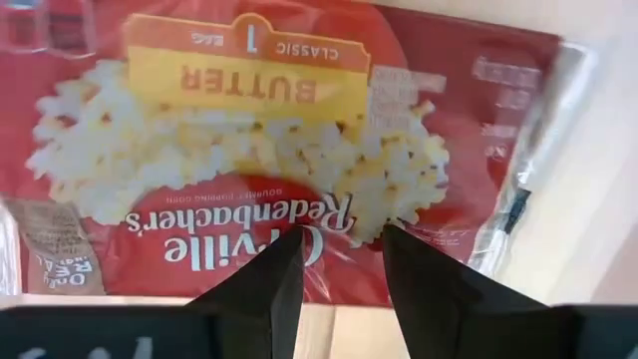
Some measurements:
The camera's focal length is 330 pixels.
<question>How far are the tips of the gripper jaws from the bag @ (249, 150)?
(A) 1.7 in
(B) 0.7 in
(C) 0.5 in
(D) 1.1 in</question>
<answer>(A) 1.7 in</answer>
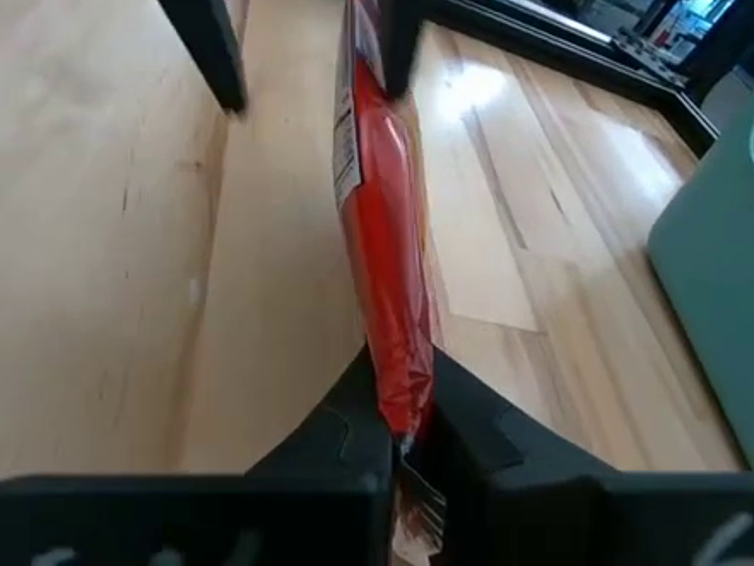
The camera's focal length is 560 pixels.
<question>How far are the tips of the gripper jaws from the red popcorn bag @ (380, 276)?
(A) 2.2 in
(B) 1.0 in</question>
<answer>(B) 1.0 in</answer>
